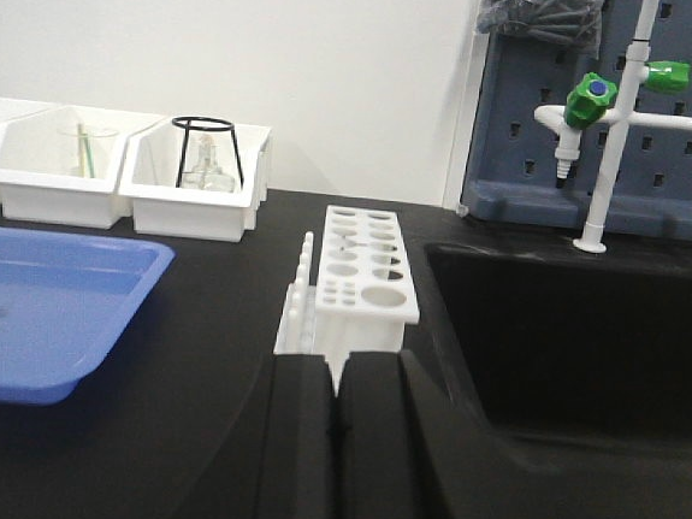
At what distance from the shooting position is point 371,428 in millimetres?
96

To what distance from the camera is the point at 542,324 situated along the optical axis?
0.827 meters

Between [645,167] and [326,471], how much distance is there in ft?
3.267

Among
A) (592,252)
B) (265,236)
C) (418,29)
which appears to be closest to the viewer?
(265,236)

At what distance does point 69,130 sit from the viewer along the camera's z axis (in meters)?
0.746

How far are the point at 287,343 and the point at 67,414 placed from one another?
0.561 feet

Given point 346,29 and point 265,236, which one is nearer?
point 265,236

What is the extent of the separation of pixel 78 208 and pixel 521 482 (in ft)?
2.412

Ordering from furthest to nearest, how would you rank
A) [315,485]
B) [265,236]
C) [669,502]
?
1. [265,236]
2. [669,502]
3. [315,485]

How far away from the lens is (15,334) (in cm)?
48.3

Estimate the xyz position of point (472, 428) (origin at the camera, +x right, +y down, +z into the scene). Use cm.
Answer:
(1.9, 2.6, 9.4)

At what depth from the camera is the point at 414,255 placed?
761 millimetres

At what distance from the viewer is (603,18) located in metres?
0.860

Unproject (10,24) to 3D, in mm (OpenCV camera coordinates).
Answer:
(-512, -359, 901)

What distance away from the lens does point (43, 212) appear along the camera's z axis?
2.377ft

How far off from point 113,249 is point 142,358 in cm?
17.5

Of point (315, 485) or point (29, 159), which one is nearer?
point (315, 485)

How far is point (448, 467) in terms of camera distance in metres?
0.082

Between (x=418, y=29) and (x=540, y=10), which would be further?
(x=418, y=29)

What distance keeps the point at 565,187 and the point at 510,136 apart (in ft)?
0.397

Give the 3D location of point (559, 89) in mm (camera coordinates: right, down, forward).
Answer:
(319, -255, 901)

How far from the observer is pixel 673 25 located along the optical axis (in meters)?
0.869

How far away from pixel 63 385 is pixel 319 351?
0.167 m
